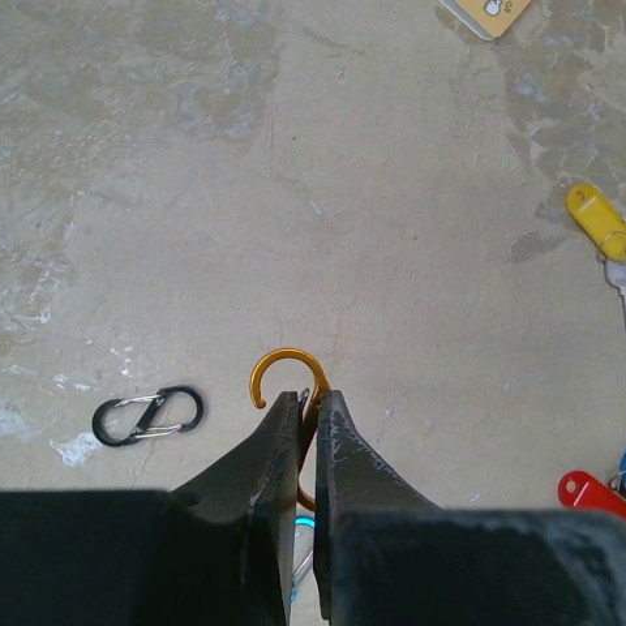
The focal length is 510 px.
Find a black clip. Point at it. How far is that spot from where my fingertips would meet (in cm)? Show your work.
Where the fingertips would meet: at (312, 402), depth ≈ 14.8 cm
Black clip: at (144, 429), depth ≈ 23.8 cm
Ahead = object depth − fingertip depth = 23.8 − 14.8 = 9.0 cm
Right of the fingertips ≈ -8.4 cm
Down from the fingertips ≈ 2.8 cm
Total distance = √(ahead² + right² + down²) = √(9.0² + (-8.4)² + 2.8²) = 12.6 cm
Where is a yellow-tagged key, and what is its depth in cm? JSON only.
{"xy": [592, 211], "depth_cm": 27.2}
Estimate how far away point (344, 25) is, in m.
0.270
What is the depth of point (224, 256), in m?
0.252
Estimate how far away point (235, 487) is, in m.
0.078
